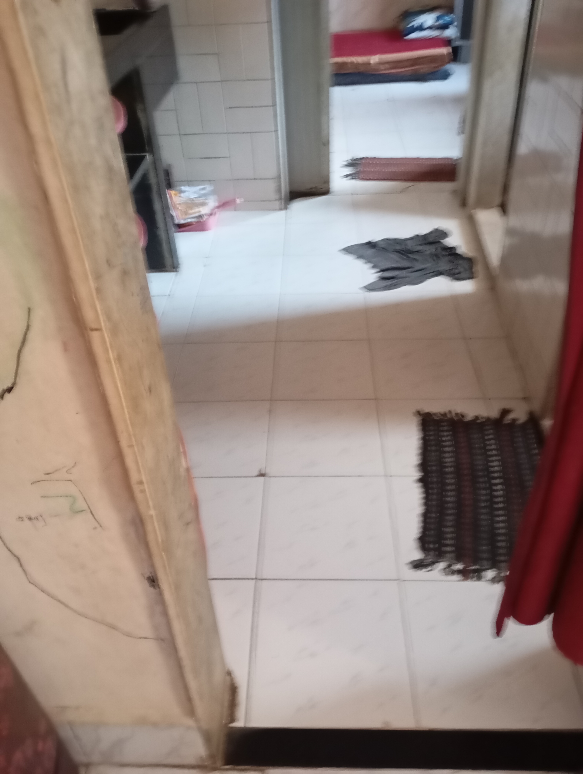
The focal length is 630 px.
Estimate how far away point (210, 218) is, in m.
2.723
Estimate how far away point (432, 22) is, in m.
4.657
